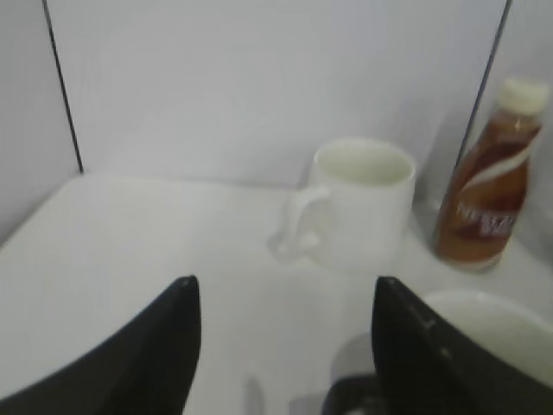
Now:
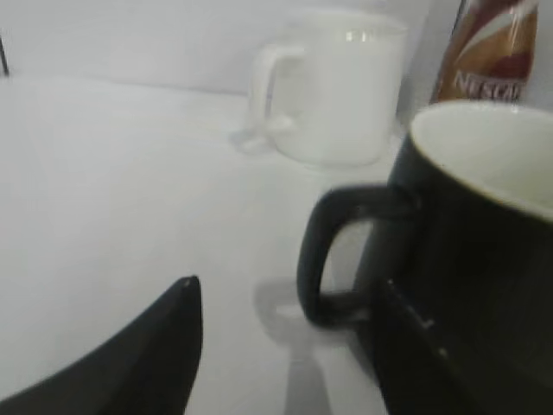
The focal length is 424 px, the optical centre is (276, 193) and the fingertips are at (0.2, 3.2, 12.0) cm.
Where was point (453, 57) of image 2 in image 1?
[456, 190]
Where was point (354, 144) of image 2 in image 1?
[369, 257]
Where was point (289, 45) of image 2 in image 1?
[318, 189]
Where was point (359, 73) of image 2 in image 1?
[372, 211]
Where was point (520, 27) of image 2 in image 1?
[513, 174]
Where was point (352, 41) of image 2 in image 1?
[366, 191]
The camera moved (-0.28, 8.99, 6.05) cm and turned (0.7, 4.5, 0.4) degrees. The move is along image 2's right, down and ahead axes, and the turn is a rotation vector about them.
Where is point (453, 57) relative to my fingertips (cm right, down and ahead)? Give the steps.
Match in image 1: (456, 190)
Lens distortion: small
Corrected for the turn = (456, 190) rotated by (-0.7, -4.5, -0.4) degrees = (418, 194)
Parallax in y = 194 - 57 = 137 px
Pixels from centre = 194 - 193 = 1 px
Depth = (focal length * move down - pixels from centre * move ahead) / parallax = (424 * 8.99 - 1 * 6.05) / 137 = (3811.76 - 6.05) / 137 = 3805.71 / 137 = 27.8 cm
Right of the camera ≈ 11.4 cm
Down from the camera ≈ -8.8 cm
From the fingertips = (right, down, depth) - fingertips = (11.4, -8.8, 27.8) - (0.2, 3.2, 12.0) = (11.2, -12.0, 15.8) cm
If I closed now, would that point be between the fingertips? no
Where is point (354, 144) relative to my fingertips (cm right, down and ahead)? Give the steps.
Match in image 1: (369, 257)
Lens distortion: small
Corrected for the turn = (369, 257) rotated by (-0.7, -4.5, -0.4) degrees = (335, 261)
Parallax in y = 261 - 144 = 117 px
Pixels from centre = 261 - 193 = 68 px
Depth = (focal length * move down - pixels from centre * move ahead) / parallax = (424 * 8.99 - 68 * 6.05) / 117 = (3811.76 - 411.4) / 117 = 3400.36 / 117 = 29.1 cm
Right of the camera = (x - centre x) * depth / focal length = (354 - 276) * 29.1 / 424 = 5.4 cm
Down from the camera = (y - centre y) * depth / focal length = (144 - 193) * 29.1 / 424 = -3.4 cm
From the fingertips = (right, down, depth) - fingertips = (5.4, -3.4, 29.1) - (0.2, 3.2, 12.0) = (5.2, -6.6, 17.1) cm
If I closed now, would that point be between the fingertips? no
